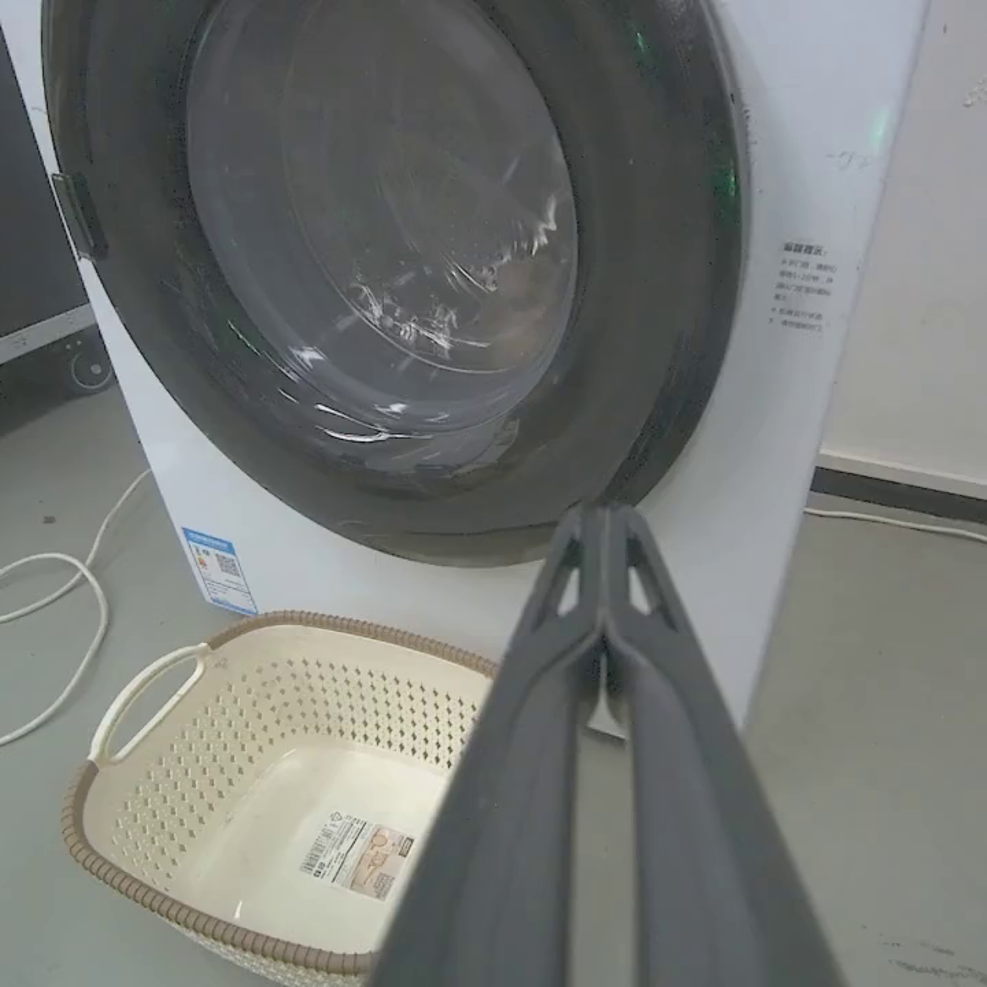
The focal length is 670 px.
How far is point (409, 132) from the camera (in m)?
0.425
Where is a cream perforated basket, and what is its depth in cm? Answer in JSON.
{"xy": [247, 820], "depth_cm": 58.3}
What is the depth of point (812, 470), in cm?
41.8
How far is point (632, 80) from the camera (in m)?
0.301
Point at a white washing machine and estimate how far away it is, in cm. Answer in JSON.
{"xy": [473, 224], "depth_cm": 44.7}
